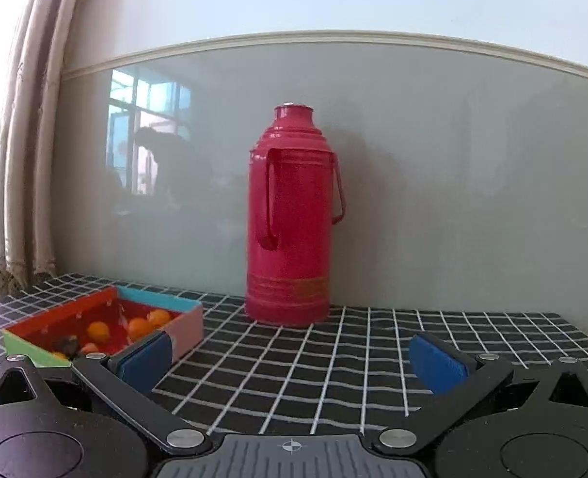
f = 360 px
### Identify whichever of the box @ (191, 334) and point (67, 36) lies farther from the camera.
point (67, 36)

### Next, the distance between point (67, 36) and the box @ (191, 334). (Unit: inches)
34.3 inches

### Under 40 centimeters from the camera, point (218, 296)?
no

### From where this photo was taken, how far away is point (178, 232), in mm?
771 millimeters

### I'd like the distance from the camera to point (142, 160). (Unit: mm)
775 millimeters

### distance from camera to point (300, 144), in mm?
554 millimeters

